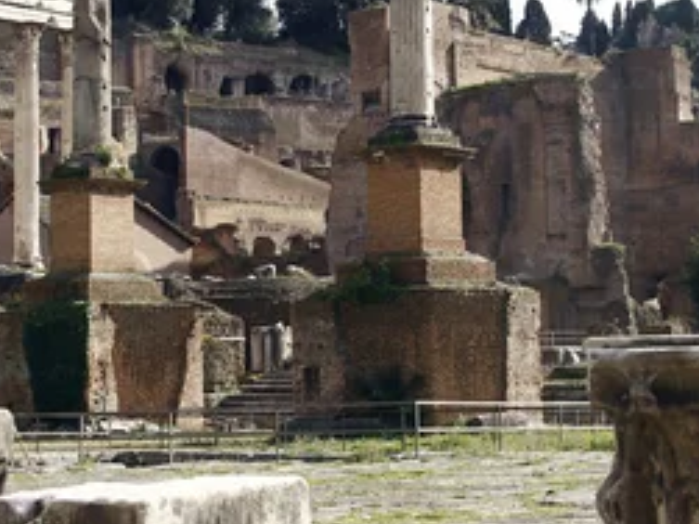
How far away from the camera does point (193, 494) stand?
452cm

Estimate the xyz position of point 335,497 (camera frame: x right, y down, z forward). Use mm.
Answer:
(-106, 1846, 14167)

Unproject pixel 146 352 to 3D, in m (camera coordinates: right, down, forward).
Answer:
(-2.82, 1.26, 25.21)

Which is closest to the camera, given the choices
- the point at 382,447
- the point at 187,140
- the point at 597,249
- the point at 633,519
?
the point at 633,519

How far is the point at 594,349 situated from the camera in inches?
166

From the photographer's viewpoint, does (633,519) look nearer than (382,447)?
Yes

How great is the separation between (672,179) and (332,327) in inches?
1877

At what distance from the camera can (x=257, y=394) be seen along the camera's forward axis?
30.0m

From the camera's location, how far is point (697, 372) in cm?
385

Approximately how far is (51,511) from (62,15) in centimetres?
4553

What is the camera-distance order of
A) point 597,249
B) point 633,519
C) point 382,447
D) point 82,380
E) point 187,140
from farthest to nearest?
point 187,140, point 597,249, point 82,380, point 382,447, point 633,519

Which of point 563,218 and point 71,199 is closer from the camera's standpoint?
point 71,199

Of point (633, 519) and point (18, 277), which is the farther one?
point (18, 277)

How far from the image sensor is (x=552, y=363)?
1429 inches

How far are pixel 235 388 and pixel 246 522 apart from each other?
2716 centimetres

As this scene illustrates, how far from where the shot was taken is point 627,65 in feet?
232

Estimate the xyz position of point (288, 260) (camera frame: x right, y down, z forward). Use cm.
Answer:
(-196, -5, 5793)

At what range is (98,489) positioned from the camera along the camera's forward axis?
4686 millimetres

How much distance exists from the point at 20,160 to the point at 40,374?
66.7ft

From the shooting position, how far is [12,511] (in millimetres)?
4967

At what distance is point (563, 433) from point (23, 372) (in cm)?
793

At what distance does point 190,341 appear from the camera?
25612mm

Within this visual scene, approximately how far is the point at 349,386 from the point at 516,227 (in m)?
36.9
